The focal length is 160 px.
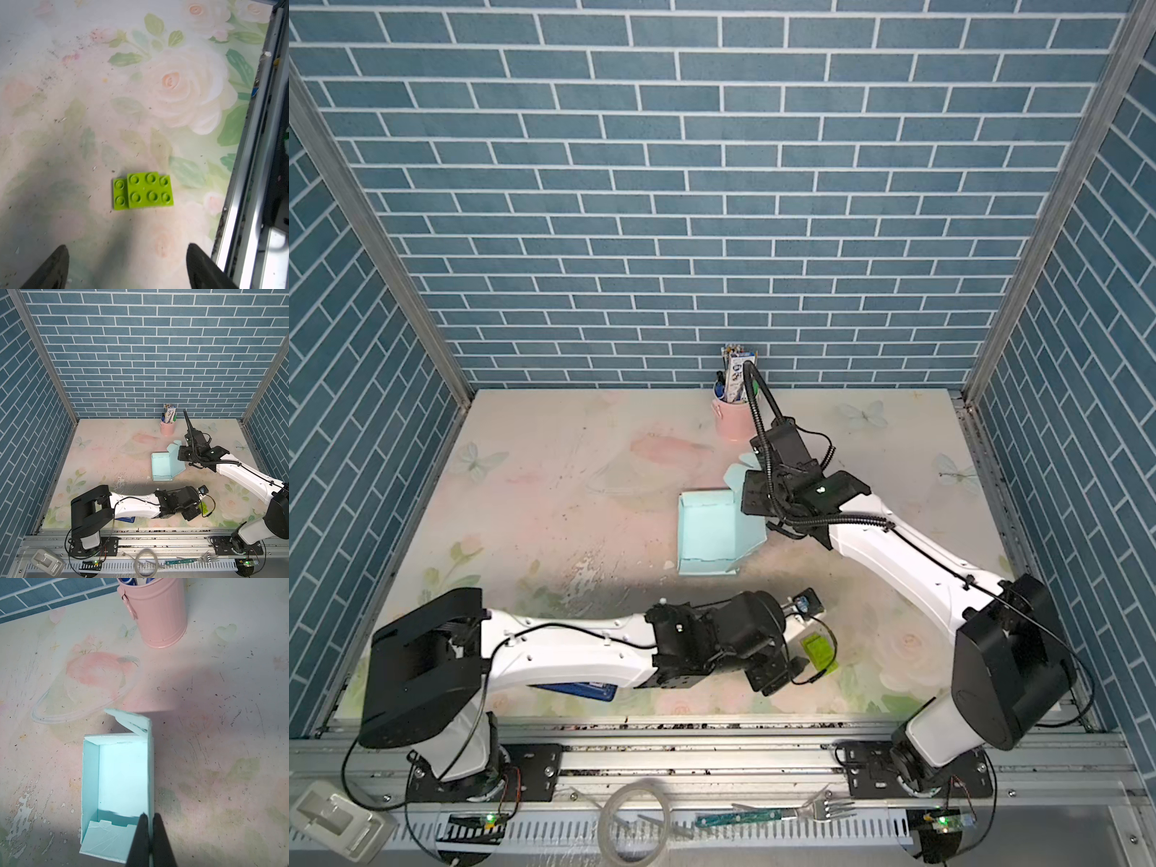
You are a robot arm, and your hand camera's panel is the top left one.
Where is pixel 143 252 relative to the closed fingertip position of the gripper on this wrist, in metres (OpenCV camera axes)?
(0.010, 0.047, 0.073)

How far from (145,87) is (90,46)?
116 millimetres

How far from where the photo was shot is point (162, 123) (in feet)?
0.726

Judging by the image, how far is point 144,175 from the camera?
0.533 feet

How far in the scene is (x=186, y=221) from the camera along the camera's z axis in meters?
0.178

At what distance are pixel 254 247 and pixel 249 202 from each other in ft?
0.144

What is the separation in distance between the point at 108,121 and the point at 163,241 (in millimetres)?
149

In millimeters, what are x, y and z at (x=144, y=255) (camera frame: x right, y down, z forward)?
(0, 107, 161)

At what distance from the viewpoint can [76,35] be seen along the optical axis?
0.900ft

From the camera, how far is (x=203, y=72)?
25.9cm

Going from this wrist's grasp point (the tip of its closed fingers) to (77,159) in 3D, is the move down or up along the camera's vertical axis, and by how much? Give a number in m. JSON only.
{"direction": "up", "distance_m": 0.040}

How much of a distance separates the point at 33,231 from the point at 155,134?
6.95 inches

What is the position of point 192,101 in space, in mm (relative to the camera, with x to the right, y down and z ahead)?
(64, -53, 238)

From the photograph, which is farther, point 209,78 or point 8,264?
point 209,78

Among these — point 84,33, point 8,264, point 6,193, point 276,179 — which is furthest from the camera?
point 84,33

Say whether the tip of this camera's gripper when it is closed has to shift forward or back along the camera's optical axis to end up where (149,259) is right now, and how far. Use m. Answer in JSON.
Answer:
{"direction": "forward", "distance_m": 0.071}

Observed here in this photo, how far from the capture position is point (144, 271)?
0.511 ft

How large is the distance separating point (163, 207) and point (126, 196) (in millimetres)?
45

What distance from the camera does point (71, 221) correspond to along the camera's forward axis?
0.167 metres

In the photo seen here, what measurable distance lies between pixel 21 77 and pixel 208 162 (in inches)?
11.42

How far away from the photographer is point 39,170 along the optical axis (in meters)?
0.185

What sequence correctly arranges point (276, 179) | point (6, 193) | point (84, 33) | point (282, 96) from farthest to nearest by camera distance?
point (84, 33) → point (282, 96) → point (276, 179) → point (6, 193)

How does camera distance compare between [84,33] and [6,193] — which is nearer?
[6,193]

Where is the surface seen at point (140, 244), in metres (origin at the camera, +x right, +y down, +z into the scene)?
(-0.005, 0.098, 0.165)

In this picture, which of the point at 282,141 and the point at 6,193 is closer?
the point at 6,193

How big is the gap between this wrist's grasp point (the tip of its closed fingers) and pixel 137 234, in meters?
0.085

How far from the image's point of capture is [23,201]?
169 mm
